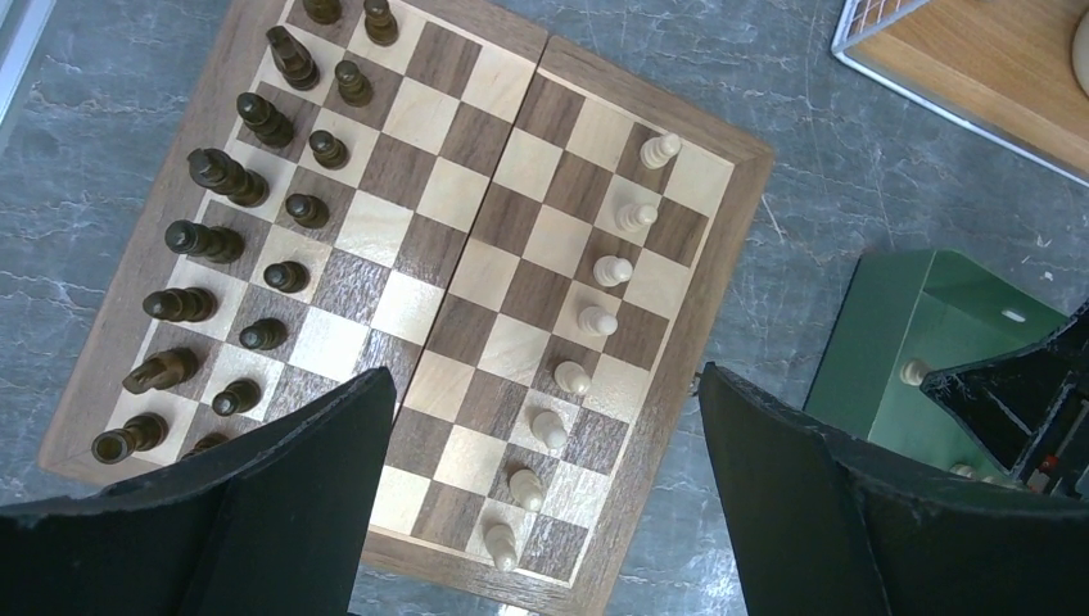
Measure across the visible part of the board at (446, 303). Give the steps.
True size ≈ 28.4 cm
Endpoints: (153, 192), (684, 394)
Apparent size = √((684 − 153)² + (394 − 192)²) = 568 px
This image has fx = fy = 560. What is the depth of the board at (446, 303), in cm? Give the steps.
Distance = focal length × true size ÷ apparent size = 560 × 28.4 ÷ 568 = 28.0 cm
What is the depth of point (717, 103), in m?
0.335
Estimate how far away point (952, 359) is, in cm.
37.2
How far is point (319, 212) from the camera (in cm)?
26.0
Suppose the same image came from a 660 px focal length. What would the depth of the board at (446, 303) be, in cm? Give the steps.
Distance = focal length × true size ÷ apparent size = 660 × 28.4 ÷ 568 = 33.0 cm
